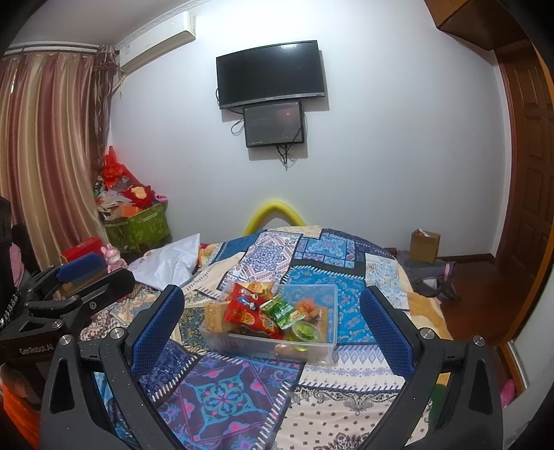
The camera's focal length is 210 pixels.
<question>Would you say the point at 254,109 is behind the point at 329,271, depth-wise, from the camera's view?</question>
<answer>Yes.</answer>
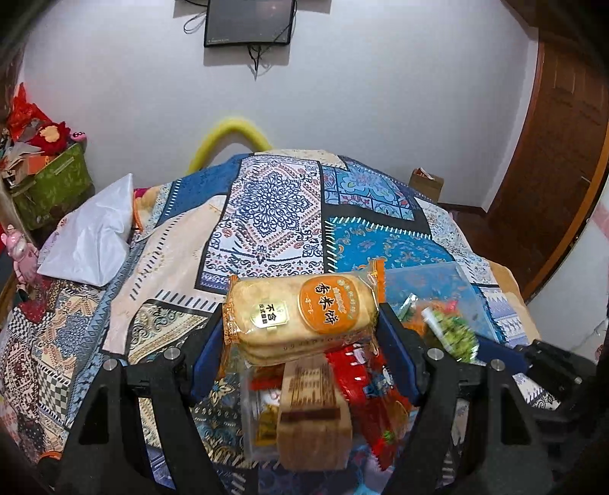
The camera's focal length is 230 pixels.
<question>Would you say the point at 134,199 is behind the point at 443,89, depth-wise, from the camera's view?</question>
<answer>No.</answer>
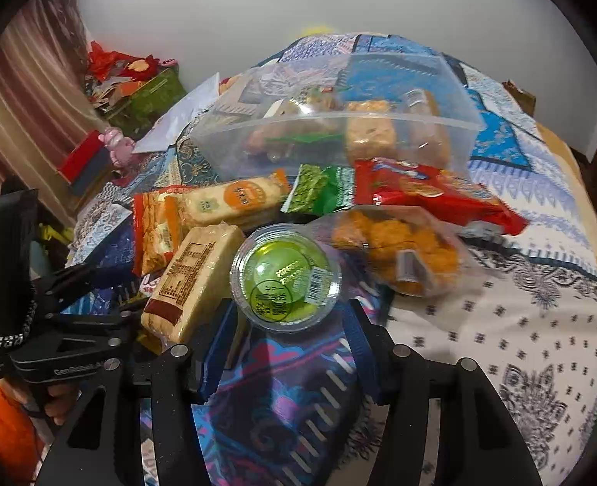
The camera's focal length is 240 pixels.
<question>Would you say the point at 174,278 is behind the point at 102,182, depth-wise, from the camera's view?</question>
<answer>No.</answer>
